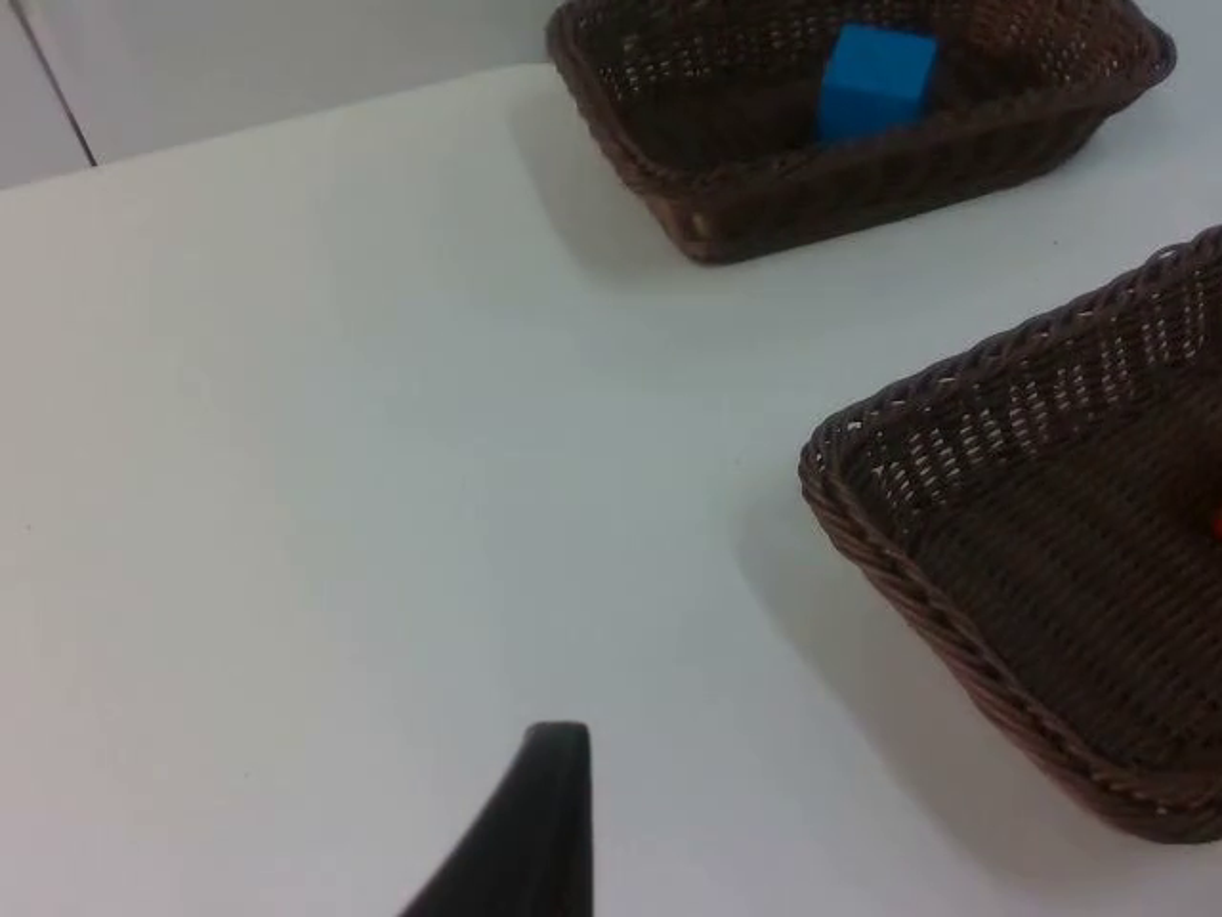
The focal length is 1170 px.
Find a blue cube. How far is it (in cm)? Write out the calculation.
Position in the image: (879, 83)
Endpoints: (822, 82), (927, 99)
Size in pixels = sqrt((927 - 822)**2 + (99 - 82)**2) = 106 px
True size ~ 5.3 cm
Distance = focal length * true size / size in pixels = 1170 * 5.3 / 106 = 58.5 cm
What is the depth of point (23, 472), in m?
0.55
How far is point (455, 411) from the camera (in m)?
0.56
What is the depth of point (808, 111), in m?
0.67
